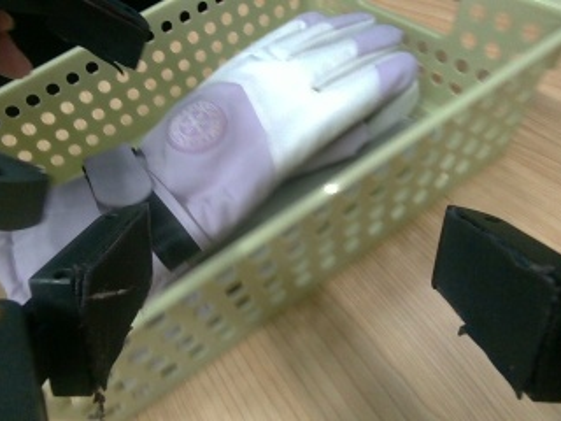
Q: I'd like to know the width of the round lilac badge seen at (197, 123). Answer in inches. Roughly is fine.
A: 1 in
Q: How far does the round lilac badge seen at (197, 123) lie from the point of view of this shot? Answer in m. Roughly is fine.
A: 0.19 m
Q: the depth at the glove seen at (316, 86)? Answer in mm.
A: 192 mm
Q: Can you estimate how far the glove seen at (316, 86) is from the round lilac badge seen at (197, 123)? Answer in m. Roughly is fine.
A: 0.06 m
